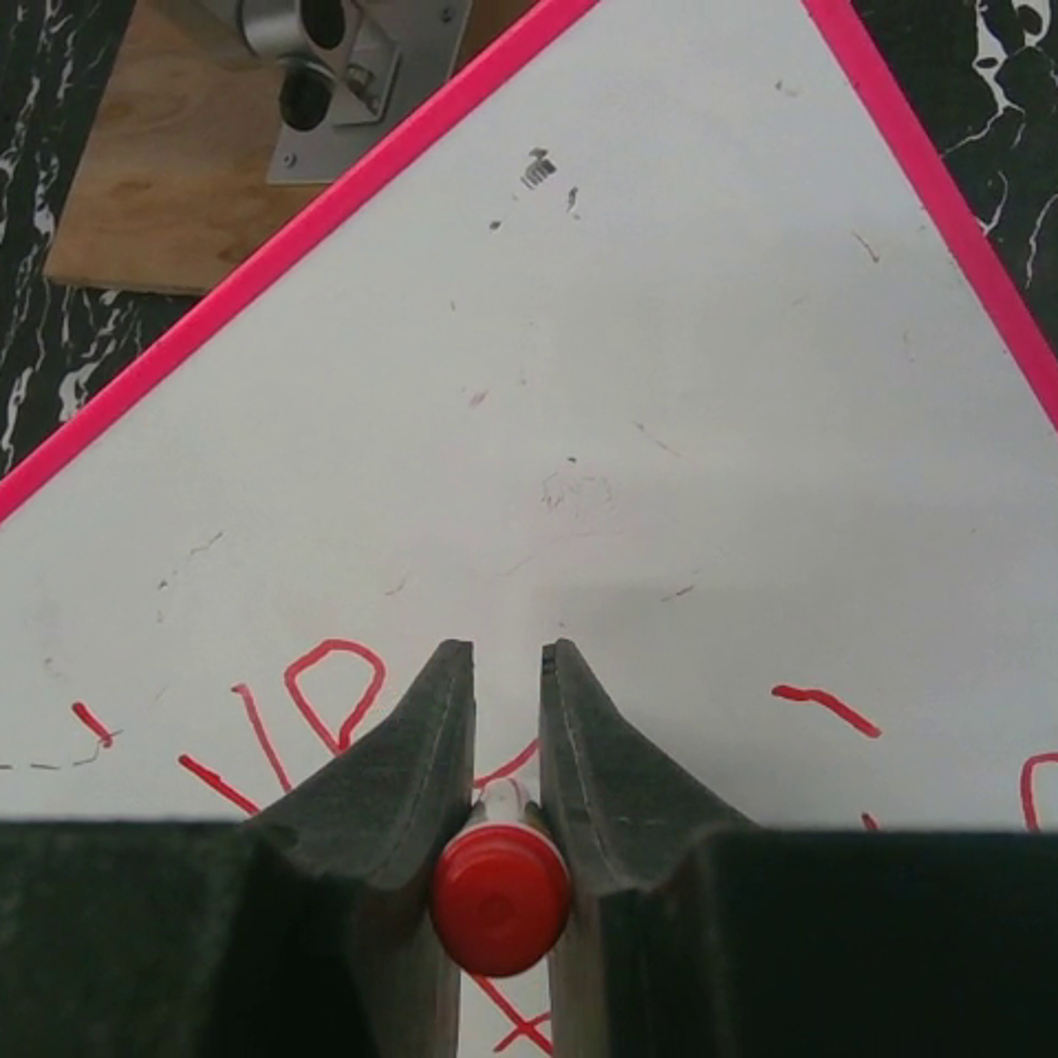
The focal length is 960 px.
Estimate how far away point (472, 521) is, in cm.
18.9
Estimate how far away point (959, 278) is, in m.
0.166
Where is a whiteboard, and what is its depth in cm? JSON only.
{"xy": [642, 397], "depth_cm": 17.9}
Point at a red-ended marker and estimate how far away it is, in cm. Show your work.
Location: (501, 893)
Edges: (465, 823), (534, 966)
Apparent size = √((534 − 465)² + (966 − 823)²) = 159 px
Physical size ≈ 1.4 cm
Depth = focal length × physical size ÷ apparent size = 960 × 1.4 ÷ 159 = 8.5 cm
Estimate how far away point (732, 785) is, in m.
0.208
